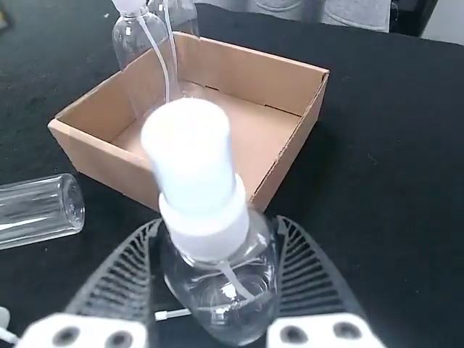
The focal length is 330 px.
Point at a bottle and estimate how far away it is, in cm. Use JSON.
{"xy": [141, 40], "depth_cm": 23.8}
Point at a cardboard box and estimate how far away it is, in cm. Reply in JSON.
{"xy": [270, 94], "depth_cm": 30.2}
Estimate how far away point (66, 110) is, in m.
0.24
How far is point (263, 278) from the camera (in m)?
0.11
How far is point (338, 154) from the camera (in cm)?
26.5
